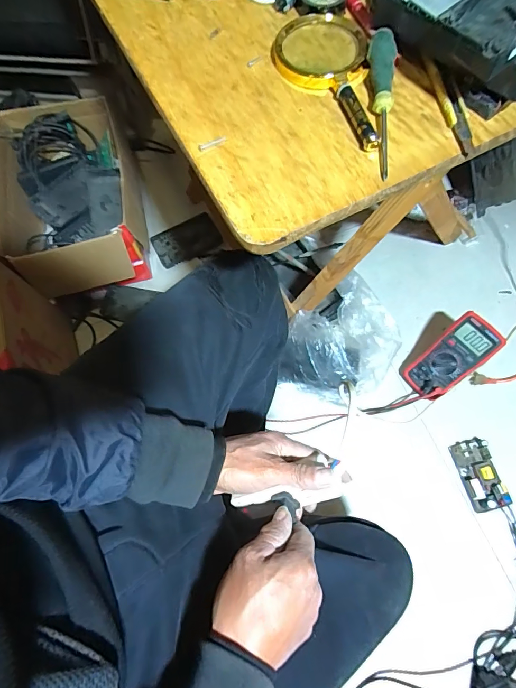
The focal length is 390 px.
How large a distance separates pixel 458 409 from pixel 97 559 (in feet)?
2.370

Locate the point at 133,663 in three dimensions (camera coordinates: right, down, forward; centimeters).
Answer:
(-10.3, 26.4, 32.2)

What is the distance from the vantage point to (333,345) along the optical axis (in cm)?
73.4

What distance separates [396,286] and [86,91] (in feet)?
3.118

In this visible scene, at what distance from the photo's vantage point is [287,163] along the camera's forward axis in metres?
0.354

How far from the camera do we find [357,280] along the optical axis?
32.57 inches

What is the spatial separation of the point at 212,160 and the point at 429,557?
75.2 centimetres

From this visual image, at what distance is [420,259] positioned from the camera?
929 millimetres

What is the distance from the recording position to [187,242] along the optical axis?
1.005m

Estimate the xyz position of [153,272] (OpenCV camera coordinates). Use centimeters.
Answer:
(-25.3, -17.2, 94.1)

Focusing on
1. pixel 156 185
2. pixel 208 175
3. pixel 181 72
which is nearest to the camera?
pixel 208 175

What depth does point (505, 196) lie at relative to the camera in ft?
3.044

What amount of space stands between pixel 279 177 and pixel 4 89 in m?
1.230

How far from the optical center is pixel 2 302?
0.613m

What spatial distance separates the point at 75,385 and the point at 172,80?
0.314m

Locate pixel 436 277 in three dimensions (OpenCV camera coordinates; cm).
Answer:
(41.5, -15.4, 90.7)

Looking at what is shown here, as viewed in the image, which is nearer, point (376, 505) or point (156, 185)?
point (376, 505)

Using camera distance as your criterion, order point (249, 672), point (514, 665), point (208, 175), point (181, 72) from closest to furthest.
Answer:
1. point (249, 672)
2. point (208, 175)
3. point (181, 72)
4. point (514, 665)

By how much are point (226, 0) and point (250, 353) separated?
0.390m

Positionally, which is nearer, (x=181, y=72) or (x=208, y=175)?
(x=208, y=175)

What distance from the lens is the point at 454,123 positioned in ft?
1.156

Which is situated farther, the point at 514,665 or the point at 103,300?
the point at 103,300

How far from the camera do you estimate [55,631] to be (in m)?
0.265
